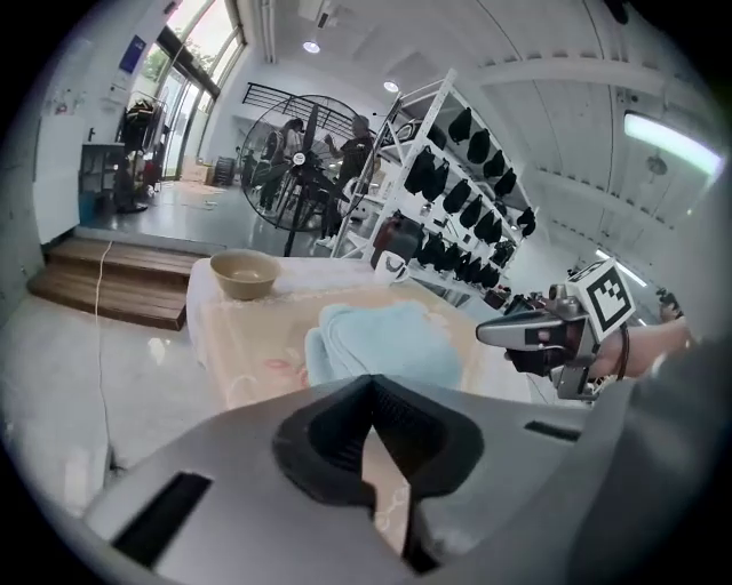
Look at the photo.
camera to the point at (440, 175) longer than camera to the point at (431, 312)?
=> Yes.
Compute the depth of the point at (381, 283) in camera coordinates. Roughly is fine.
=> Around 0.54 m.
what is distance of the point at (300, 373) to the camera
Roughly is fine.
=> Around 0.19 m.
